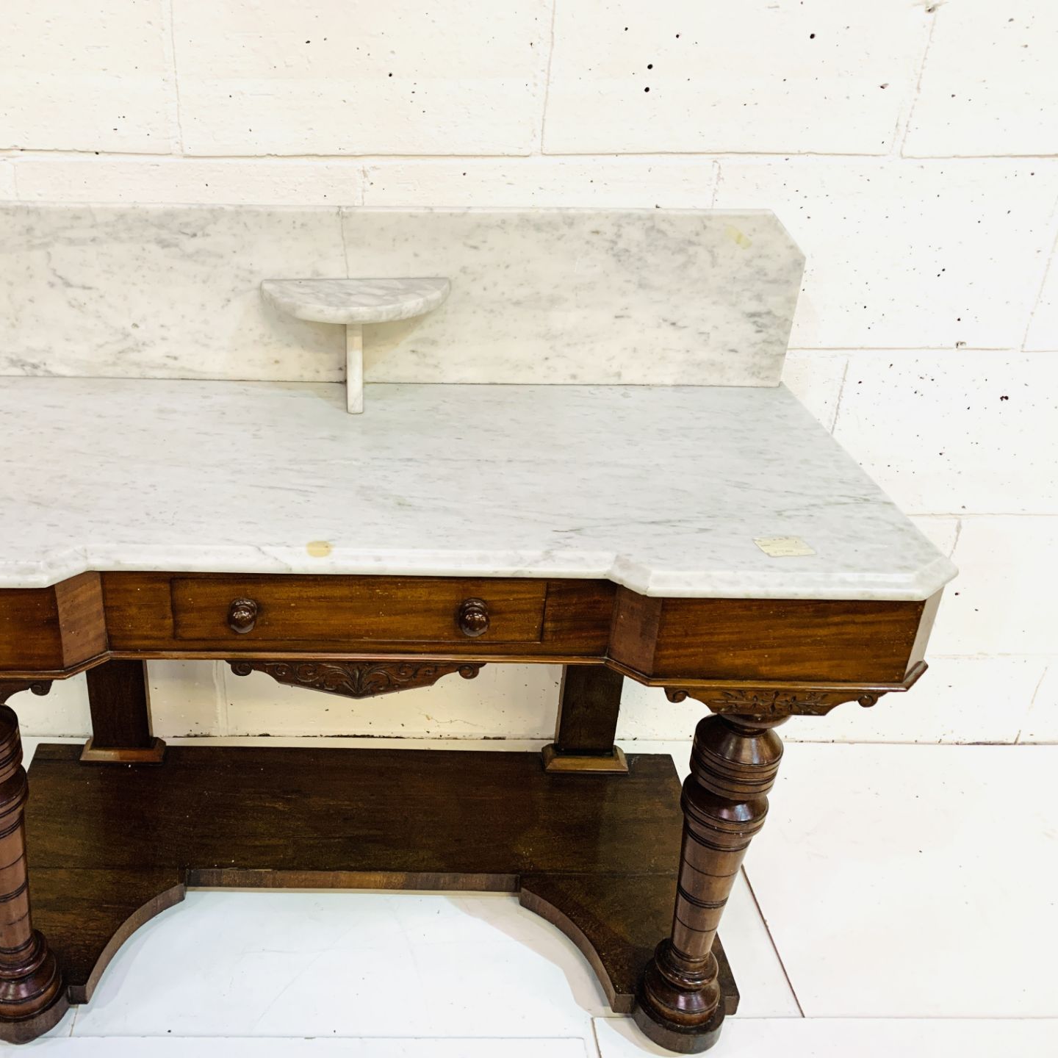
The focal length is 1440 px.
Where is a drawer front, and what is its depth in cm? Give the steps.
Pixel: (357, 610)
Opposite edges: (174, 610), (541, 610)
Apparent size = 541 - 174 = 367 px
Actual size ≈ 38.9 cm
Depth = focal length * actual size / apparent size = 1440 * 38.9 / 367 = 152.6 cm
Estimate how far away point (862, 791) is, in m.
2.194
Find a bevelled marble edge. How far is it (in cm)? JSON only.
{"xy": [349, 567], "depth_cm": 146.1}
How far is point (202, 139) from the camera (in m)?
1.834
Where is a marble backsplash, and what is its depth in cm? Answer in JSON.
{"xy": [237, 336], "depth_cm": 188.8}
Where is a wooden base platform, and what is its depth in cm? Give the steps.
Pixel: (354, 841)
Opposite edges: (27, 829), (676, 846)
Apparent size = sqrt((676 - 27)^2 + (846 - 829)^2) = 649 px
Actual size ≈ 92.3 cm
Depth = focal length * actual size / apparent size = 1440 * 92.3 / 649 = 204.8 cm
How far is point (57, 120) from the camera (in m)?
1.827
